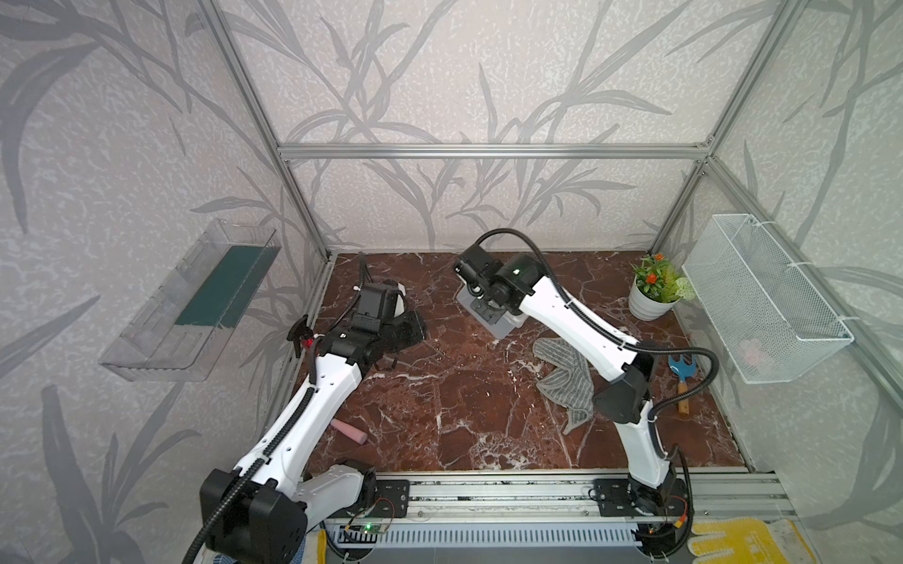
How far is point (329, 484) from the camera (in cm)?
55.9
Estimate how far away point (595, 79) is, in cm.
84.4
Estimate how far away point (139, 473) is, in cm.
59.3
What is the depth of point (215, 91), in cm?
75.8
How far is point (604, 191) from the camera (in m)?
1.09
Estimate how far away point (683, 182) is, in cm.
105.4
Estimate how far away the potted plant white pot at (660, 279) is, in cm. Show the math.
Edge pixels: (640, 258), (680, 300)
True size ≈ 15.6 cm
Apparent size = √((680 − 640)² + (300 − 258)²) = 58 px
Focal length ≈ 350 px
Distance = focal length × true size ÷ apparent size = 350 × 15.6 ÷ 58 = 94.1 cm
